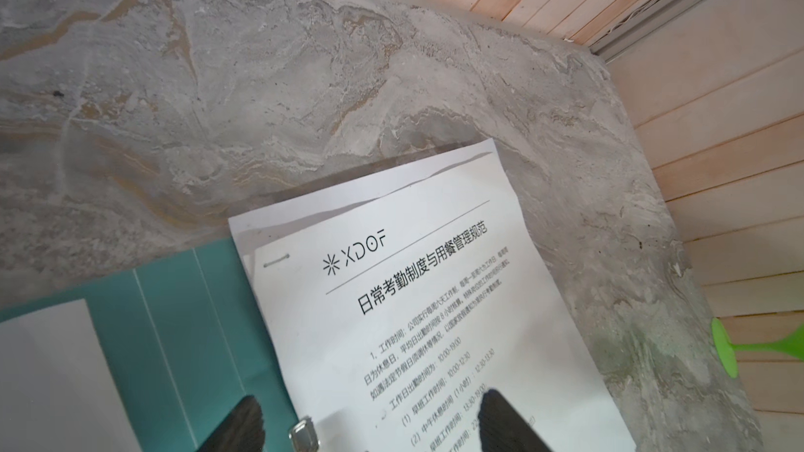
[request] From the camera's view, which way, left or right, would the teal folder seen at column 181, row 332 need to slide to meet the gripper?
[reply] right
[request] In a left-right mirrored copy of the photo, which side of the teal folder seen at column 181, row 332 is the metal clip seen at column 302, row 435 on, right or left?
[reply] left
